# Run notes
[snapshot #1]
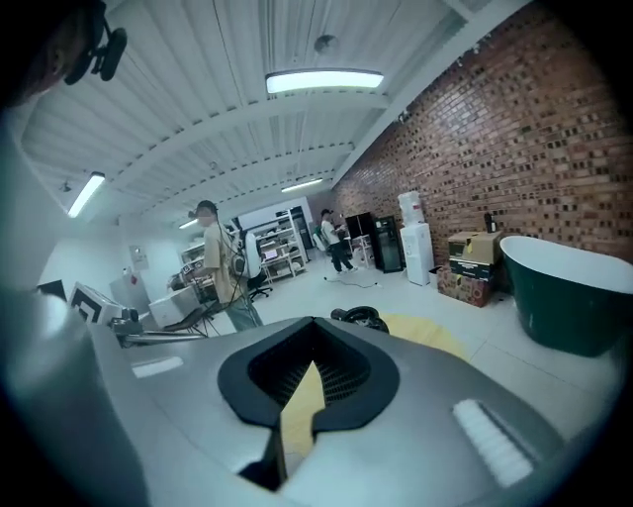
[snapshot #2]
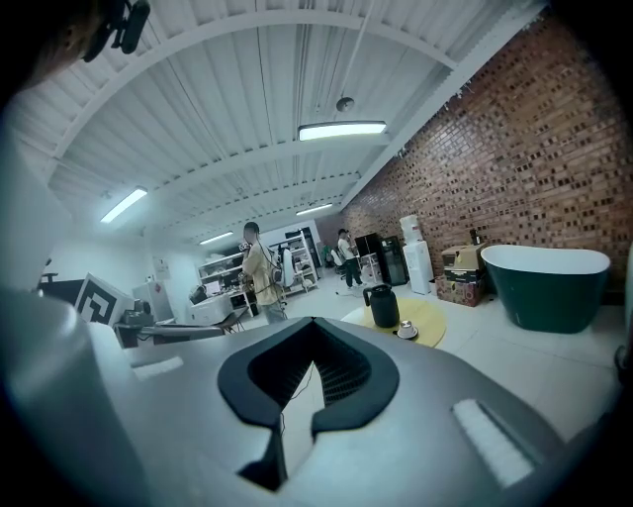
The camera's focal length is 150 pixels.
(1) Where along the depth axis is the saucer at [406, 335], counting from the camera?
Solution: about 0.52m
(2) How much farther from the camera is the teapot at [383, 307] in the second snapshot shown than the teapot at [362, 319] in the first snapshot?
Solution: 0.32m
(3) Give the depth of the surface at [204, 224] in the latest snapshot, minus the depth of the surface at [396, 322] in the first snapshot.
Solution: 3.29m
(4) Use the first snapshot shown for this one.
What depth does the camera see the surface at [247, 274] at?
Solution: about 1.24m
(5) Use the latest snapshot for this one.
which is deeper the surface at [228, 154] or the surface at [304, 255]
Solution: the surface at [304, 255]
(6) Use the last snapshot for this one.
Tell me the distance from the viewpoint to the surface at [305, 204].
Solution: about 4.92m
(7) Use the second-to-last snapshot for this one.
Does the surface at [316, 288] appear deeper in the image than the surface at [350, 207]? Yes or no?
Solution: no
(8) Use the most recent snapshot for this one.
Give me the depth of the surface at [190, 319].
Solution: about 3.23m
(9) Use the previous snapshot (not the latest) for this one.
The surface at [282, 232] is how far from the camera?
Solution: about 4.45m
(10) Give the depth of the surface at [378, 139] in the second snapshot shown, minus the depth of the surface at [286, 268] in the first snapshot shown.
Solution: -2.36m
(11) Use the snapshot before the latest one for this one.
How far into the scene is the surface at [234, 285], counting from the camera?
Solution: about 1.17m
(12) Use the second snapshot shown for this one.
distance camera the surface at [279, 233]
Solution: about 5.12m
